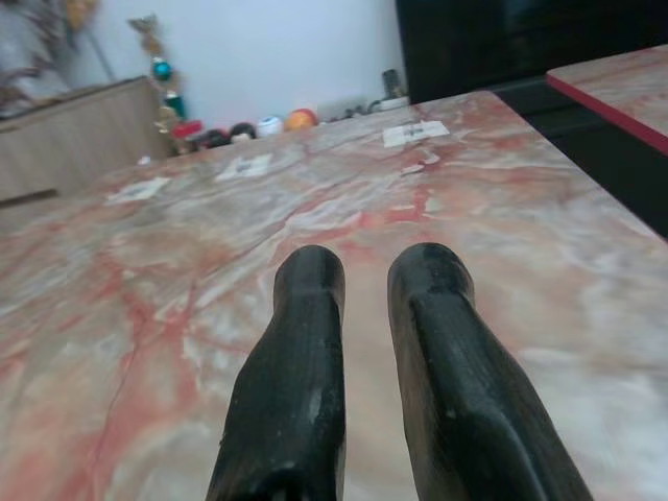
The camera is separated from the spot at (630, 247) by 12.2 in.
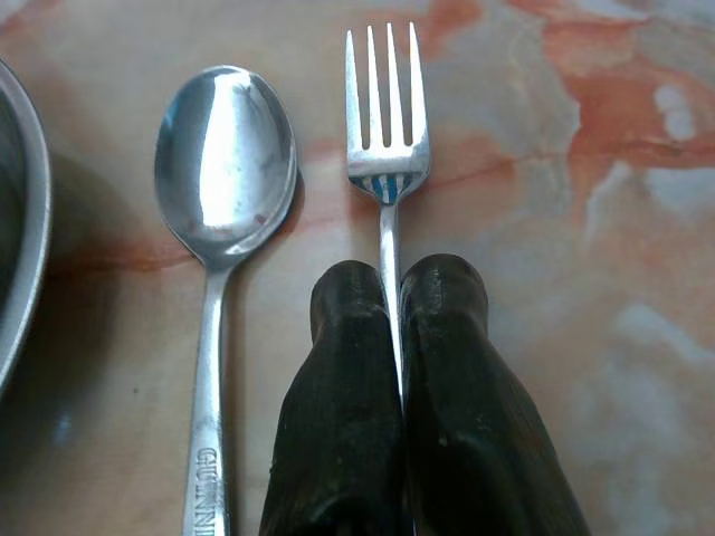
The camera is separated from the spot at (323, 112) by 5.5 in.
